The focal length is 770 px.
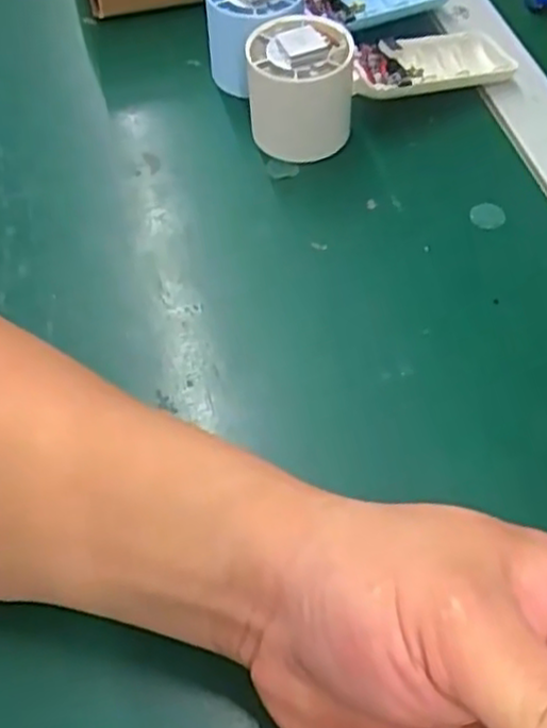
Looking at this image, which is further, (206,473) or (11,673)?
(11,673)

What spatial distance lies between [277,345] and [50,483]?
0.428 ft

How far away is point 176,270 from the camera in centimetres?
35.9

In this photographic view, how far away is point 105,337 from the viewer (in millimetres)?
343

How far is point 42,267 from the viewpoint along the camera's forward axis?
363 millimetres

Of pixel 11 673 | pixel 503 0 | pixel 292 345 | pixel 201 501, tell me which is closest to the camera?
pixel 201 501

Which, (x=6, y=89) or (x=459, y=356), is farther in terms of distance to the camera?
(x=6, y=89)

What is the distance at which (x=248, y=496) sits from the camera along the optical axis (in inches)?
8.72

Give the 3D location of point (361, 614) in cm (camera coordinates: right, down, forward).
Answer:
(2.0, 5.8, 18.2)

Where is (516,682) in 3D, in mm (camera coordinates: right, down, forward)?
(51, 67, 165)

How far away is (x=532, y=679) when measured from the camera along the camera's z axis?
0.538ft

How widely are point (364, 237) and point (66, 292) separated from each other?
0.471ft

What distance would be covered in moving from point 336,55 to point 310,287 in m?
0.120

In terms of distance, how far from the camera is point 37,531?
0.234m

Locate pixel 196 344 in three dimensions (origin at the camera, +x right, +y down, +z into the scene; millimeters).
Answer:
(-34, -9, 339)

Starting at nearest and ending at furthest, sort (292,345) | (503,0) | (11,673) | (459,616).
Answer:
(459,616), (11,673), (292,345), (503,0)

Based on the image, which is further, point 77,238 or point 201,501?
point 77,238

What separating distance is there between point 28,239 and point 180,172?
8.6 cm

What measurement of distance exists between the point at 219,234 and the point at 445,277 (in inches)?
4.32

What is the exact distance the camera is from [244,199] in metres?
0.384

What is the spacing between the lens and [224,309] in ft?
1.147

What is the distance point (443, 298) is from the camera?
1.150 ft

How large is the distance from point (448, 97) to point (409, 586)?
1.035 feet
